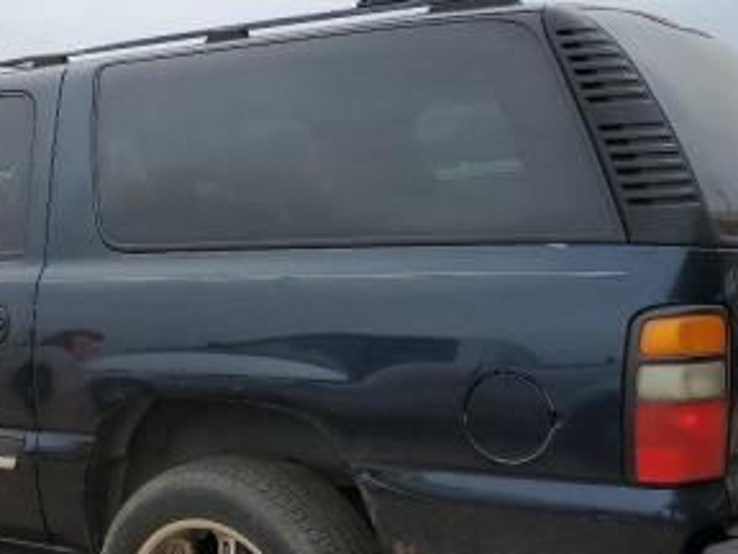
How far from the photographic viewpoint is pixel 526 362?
283cm

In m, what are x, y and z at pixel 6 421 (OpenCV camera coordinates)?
(-1.01, 0.40, 3.61)

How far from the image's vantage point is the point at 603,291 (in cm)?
279

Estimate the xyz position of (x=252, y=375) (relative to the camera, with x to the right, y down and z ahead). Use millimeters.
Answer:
(-280, 237, 3163)

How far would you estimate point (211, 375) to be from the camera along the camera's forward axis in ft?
10.6

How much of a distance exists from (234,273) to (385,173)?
1.46 feet

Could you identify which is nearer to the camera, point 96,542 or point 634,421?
point 634,421

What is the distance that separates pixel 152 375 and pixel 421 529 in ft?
2.66

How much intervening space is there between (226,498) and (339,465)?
0.28 m

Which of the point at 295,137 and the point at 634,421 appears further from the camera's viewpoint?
the point at 295,137

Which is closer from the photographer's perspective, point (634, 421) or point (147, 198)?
point (634, 421)

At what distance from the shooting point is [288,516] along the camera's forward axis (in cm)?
310

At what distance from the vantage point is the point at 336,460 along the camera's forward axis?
125 inches

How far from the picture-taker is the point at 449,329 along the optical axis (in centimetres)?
292

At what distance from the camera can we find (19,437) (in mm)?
3589

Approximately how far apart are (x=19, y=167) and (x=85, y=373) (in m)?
0.73

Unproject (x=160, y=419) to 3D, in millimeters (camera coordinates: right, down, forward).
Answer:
(-555, 378, 3478)

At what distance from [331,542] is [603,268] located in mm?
893

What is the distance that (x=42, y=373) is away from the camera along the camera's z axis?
3.52 meters

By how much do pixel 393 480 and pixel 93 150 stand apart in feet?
4.40

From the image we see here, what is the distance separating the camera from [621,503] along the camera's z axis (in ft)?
9.02
